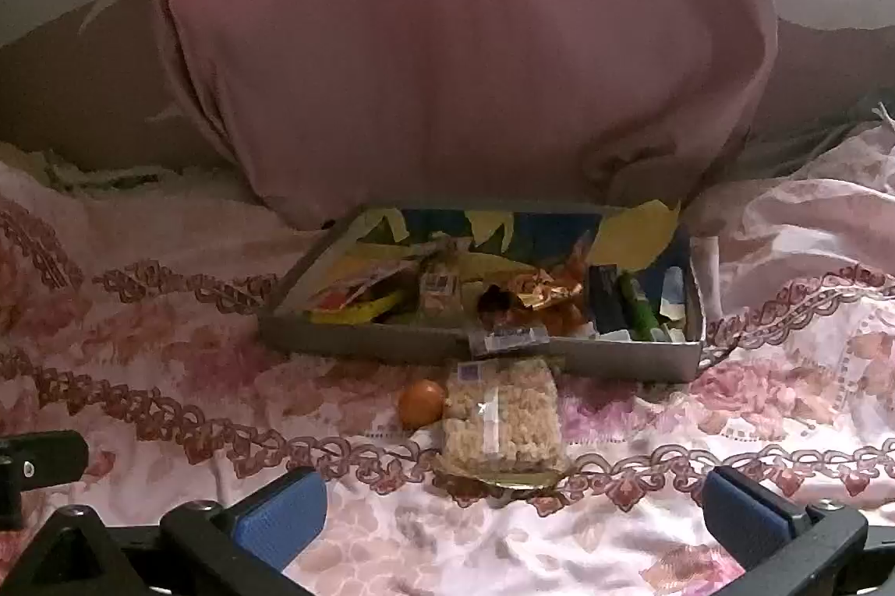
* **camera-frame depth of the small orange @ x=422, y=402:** 38.7 centimeters
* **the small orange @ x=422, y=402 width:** 3.3 centimeters
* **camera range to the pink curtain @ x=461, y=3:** 66.0 centimeters
